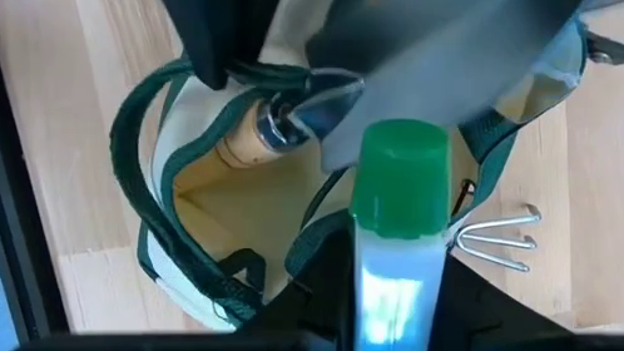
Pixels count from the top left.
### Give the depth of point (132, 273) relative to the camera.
0.254 m, roughly.

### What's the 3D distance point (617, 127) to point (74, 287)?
I'd say 0.353 m.

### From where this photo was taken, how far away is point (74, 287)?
0.255 m.

